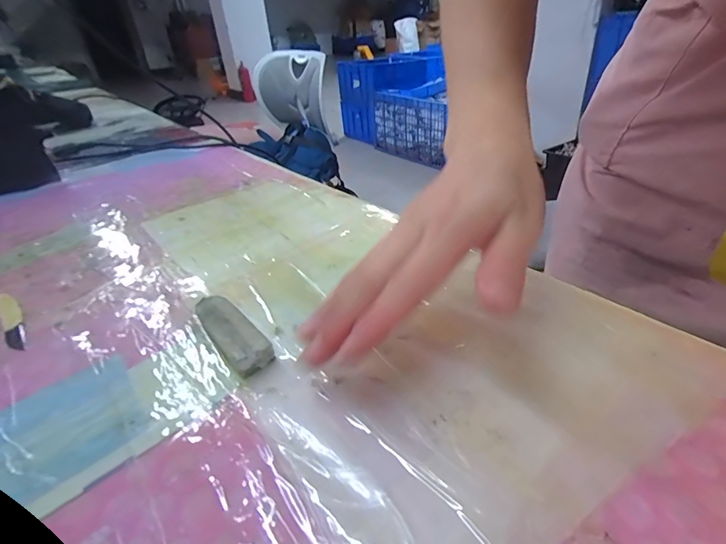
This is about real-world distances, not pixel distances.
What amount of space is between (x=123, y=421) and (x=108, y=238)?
0.724 feet

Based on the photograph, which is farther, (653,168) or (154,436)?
(653,168)

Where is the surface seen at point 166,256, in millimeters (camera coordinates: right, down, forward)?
(-157, -14, 330)

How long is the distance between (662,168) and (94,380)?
1.499ft

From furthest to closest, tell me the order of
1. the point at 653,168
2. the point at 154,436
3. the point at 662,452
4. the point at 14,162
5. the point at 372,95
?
the point at 372,95
the point at 14,162
the point at 653,168
the point at 154,436
the point at 662,452

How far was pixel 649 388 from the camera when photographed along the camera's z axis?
18.0 cm

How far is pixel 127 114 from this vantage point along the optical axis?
782mm

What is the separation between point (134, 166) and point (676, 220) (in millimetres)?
632

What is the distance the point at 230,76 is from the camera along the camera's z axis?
8.387 feet

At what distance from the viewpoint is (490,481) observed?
0.506ft

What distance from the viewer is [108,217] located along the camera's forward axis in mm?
404

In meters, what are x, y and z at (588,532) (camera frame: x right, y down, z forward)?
(0.078, 0.089, 0.136)

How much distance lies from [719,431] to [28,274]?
441 mm

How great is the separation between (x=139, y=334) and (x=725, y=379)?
0.32 m

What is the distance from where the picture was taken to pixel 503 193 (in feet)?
0.63

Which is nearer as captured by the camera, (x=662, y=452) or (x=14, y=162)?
(x=662, y=452)

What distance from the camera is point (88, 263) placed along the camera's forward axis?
0.33m

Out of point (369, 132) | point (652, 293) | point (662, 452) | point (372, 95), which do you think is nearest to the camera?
point (662, 452)

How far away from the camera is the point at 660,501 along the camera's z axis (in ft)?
0.46

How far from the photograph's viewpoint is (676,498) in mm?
139

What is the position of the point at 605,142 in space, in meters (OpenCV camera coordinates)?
(0.243, -0.130, 0.371)

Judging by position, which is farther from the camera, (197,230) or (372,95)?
(372,95)

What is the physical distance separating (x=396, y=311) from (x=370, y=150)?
8.553 ft
